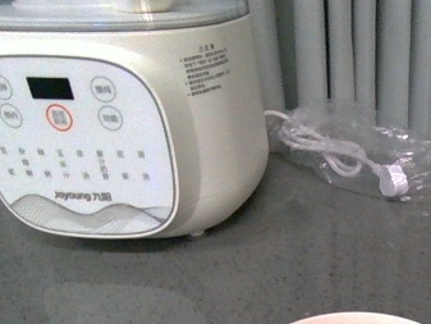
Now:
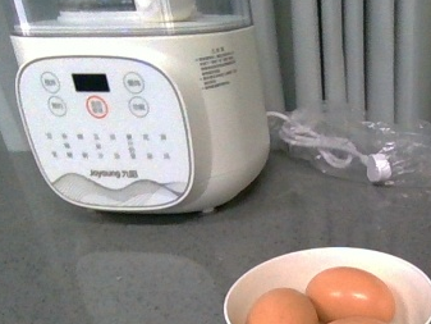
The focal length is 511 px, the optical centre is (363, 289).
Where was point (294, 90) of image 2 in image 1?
[296, 85]
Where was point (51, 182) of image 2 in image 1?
[9, 204]
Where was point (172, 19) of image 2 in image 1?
[150, 9]
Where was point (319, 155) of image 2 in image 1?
[324, 163]
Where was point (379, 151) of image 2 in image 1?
[394, 162]
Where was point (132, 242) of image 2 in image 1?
[106, 277]
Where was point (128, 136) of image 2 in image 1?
[98, 152]
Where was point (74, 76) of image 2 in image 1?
[30, 79]
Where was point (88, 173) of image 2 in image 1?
[53, 195]
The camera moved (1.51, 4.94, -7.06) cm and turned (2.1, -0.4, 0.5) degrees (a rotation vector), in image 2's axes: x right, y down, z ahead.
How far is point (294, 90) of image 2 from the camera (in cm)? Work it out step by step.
Same point in image 1: (296, 85)
Lens distortion: small
With the camera's turn undone = (296, 85) rotated by (-2.1, 0.4, -0.5) degrees = (299, 107)
Disparity in y = 107 − 90 = 17 px
Pixels from centre = 107 − 289 = -182 px
Depth = (focal length × move down − pixels from centre × move ahead) ÷ disparity = (511 × 4.94 − (-182) × (-7.06)) ÷ 17 = (2524.34 − 1284.92) ÷ 17 = 1239.42 ÷ 17 = 72.9 cm
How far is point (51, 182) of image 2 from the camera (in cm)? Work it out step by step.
Same point in image 1: (9, 204)
Lens distortion: small
With the camera's turn undone = (9, 204) rotated by (-2.1, 0.4, -0.5) degrees = (15, 227)
Disparity in y = 227 − 182 = 45 px
Pixels from centre = 227 − 289 = -62 px
Depth = (focal length × move down − pixels from centre × move ahead) ÷ disparity = (511 × 4.94 − (-62) × (-7.06)) ÷ 45 = (2524.34 − 437.72) ÷ 45 = 2086.62 ÷ 45 = 46.4 cm
